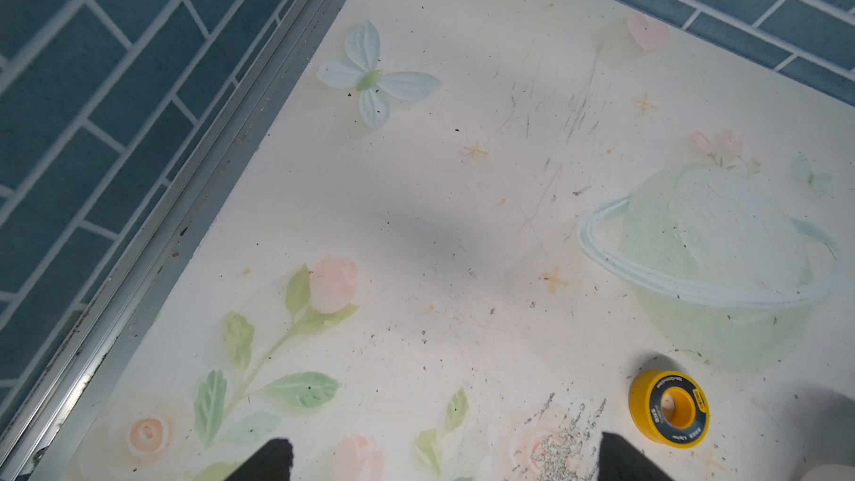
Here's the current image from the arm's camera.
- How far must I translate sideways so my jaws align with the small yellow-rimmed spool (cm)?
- 18.6 cm to the right
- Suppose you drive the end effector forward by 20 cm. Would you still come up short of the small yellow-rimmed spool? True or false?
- False
